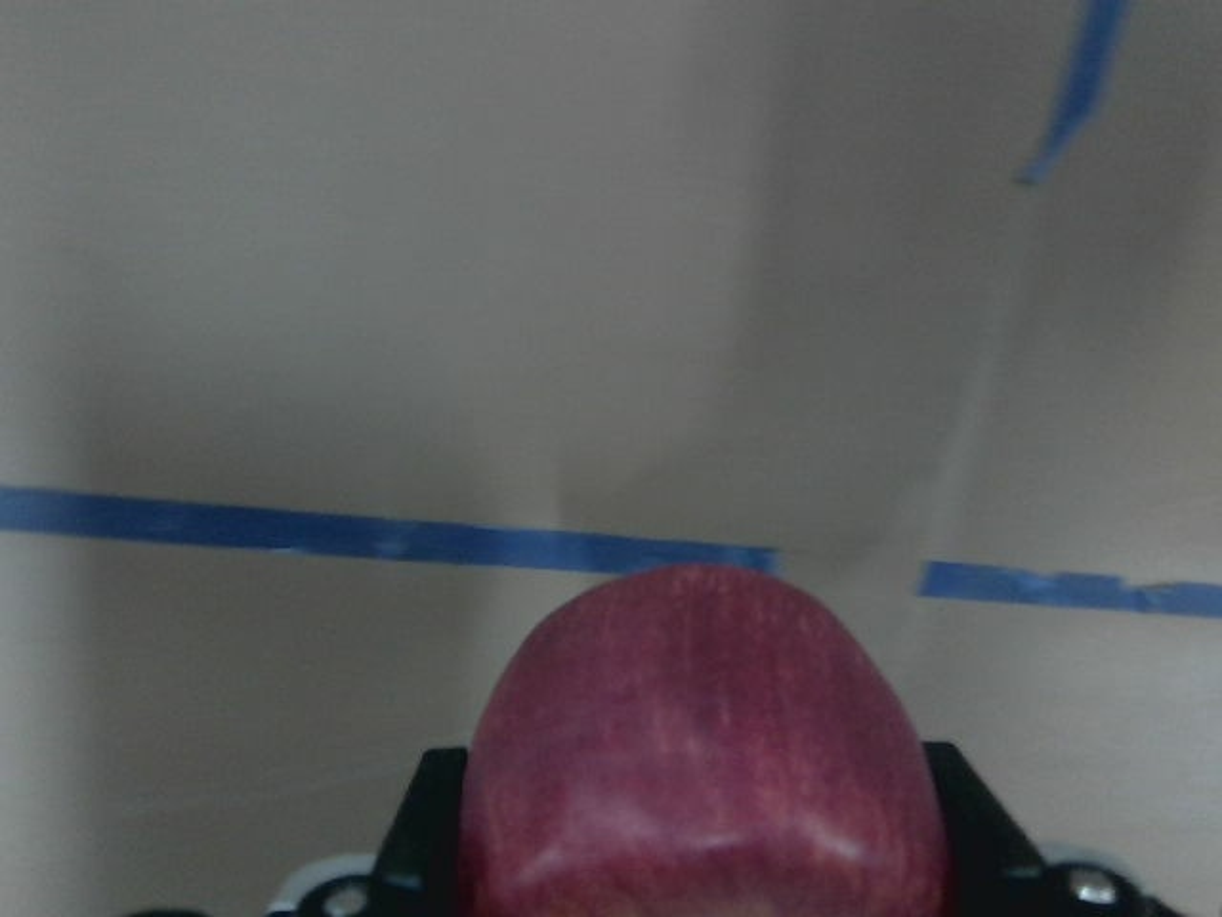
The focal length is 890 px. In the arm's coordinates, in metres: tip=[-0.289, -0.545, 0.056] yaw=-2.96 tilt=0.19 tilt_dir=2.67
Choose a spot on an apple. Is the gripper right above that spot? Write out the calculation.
Apple: pixel (694, 749)
Spot straight below the gripper: (684, 779)
Gap right in the picture ≈ -0.003 m
Gap up in the picture ≈ 0.018 m
Picture right, in the arm's axes = (cos(yaw), sin(yaw)) = (cos(-2.96), sin(-2.96)) = (-0.984, -0.181)
Picture up, in the arm's axes = (-sin(yaw), cos(yaw)) = (0.181, -0.984)
Move = gap right * picture right + gap up * picture up = -0.003 * (-0.984, -0.181) + 0.018 * (0.181, -0.984) = (0.006, -0.017) m
Target = tip + move = (-0.289, -0.545) + (0.006, -0.017) = (-0.283, -0.562) m
Distance to move = sqrt(0.006^2 + (-0.017)^2) = 0.018 m
Lined up (within 0.02 m)? 0.018 < 0.02, so yes
